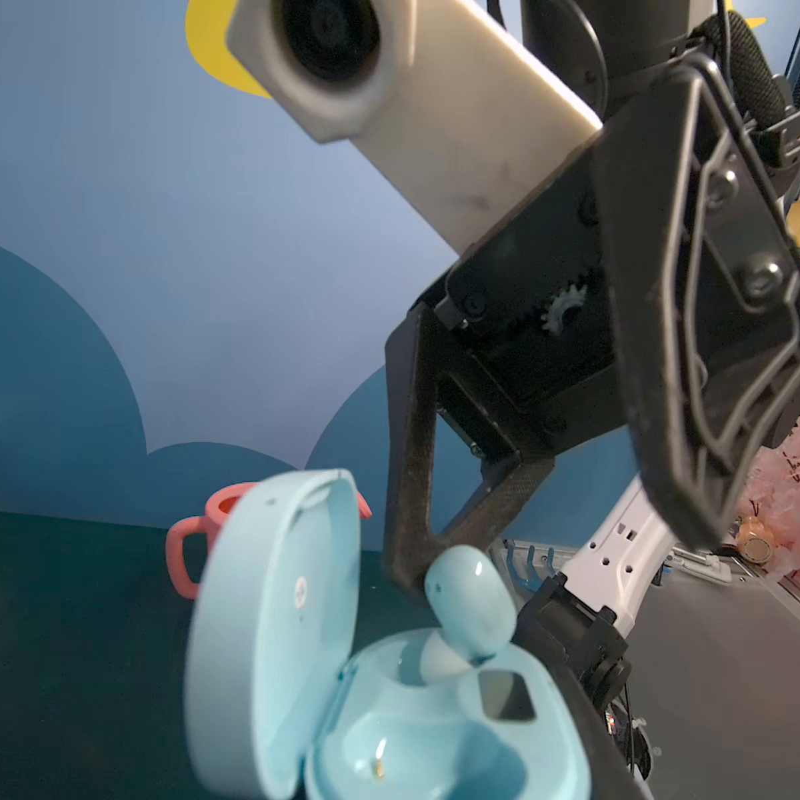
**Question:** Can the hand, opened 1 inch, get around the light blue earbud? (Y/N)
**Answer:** Y.

